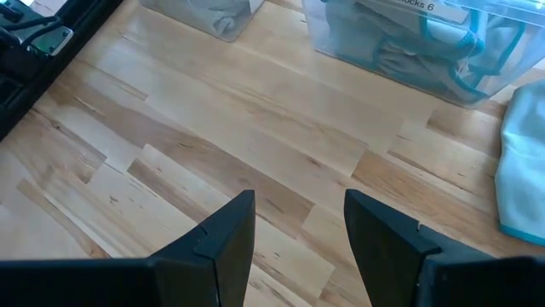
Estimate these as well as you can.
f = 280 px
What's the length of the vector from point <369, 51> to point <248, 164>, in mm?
189 millimetres or so.
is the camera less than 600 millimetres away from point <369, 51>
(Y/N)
Y
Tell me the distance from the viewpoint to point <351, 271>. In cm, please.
27.3 centimetres or so.
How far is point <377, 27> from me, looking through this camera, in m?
Close to 0.271 metres.
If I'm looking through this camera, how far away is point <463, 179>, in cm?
28.1 centimetres or so.
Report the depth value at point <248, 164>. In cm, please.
Looks like 33.0 centimetres.
